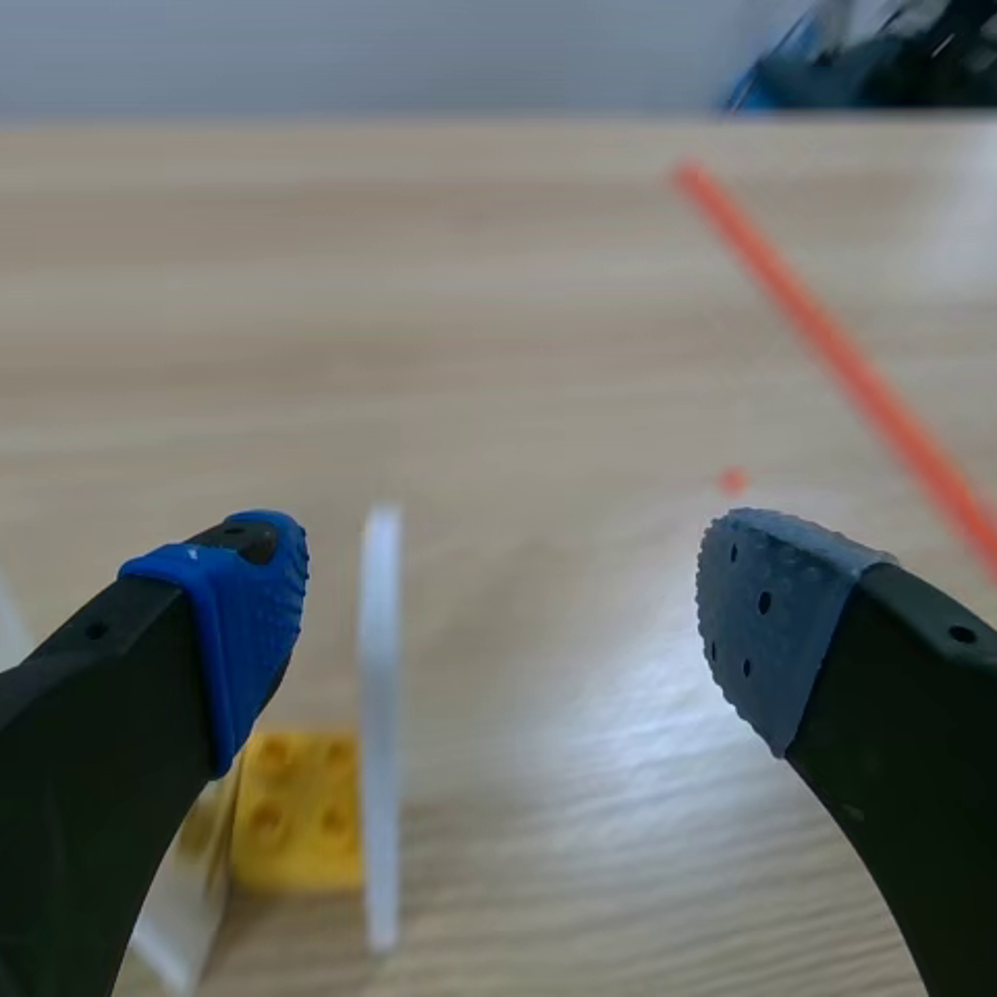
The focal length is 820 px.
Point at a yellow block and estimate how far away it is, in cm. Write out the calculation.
Pixel: (295, 842)
Edges: (297, 732), (297, 890)
Span in pixels = 890 − 732 = 158 px
Actual span ≈ 3.6 cm
Depth = focal length × actual span ÷ span in pixels = 820 × 3.6 ÷ 158 = 18.7 cm
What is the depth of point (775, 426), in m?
0.32
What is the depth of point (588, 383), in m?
0.32
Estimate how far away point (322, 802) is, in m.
0.19
